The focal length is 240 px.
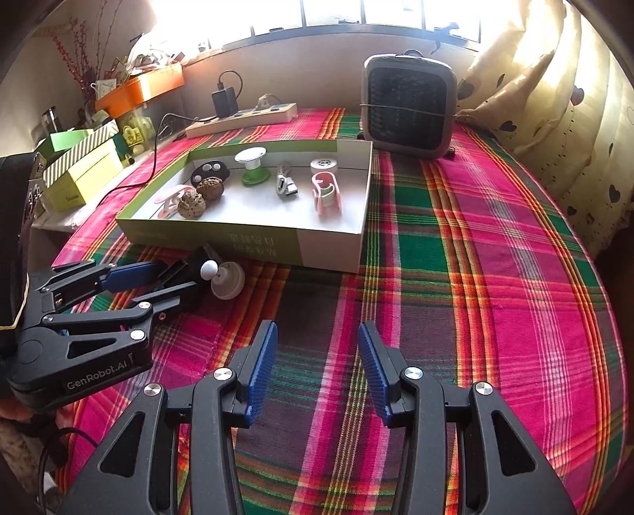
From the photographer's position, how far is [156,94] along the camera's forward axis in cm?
40.2

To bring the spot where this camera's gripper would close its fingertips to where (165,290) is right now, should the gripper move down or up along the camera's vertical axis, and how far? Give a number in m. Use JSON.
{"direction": "up", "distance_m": 0.021}

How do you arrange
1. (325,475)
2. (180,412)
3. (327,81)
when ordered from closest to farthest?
(180,412) → (325,475) → (327,81)

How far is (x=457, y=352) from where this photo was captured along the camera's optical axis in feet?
0.389

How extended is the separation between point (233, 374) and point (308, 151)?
0.778ft

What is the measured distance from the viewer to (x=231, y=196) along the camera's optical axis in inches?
9.41

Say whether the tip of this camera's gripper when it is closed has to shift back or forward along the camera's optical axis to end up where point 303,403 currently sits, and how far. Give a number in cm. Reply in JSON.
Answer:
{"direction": "back", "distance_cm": 1.8}

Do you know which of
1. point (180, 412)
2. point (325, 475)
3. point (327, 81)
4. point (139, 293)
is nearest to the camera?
point (180, 412)

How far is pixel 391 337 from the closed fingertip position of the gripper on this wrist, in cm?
4.3

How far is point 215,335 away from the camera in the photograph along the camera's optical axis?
140mm

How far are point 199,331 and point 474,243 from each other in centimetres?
21.8

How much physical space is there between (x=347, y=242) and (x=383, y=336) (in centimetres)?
5.8

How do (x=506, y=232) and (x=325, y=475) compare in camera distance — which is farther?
(x=506, y=232)

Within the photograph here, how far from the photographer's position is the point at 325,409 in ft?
0.356

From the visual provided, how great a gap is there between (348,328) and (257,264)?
81mm

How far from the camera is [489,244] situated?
0.553ft

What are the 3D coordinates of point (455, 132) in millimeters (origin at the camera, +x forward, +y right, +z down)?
(365, 271, -260)

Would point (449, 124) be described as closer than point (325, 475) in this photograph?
No

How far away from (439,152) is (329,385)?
10.99 inches

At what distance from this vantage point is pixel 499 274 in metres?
0.149

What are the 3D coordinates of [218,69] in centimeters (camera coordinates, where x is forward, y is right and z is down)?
(46.5, -26.2, -53.4)

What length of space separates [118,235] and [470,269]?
1.218ft

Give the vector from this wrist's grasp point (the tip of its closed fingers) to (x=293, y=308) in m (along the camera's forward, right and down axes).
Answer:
(0.020, -0.015, -0.010)

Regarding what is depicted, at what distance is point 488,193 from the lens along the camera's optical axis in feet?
0.716

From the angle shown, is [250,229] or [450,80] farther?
[450,80]

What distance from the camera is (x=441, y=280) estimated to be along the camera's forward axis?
5.97 inches

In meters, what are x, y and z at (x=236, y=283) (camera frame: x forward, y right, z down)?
(0.150, -0.050, 0.011)
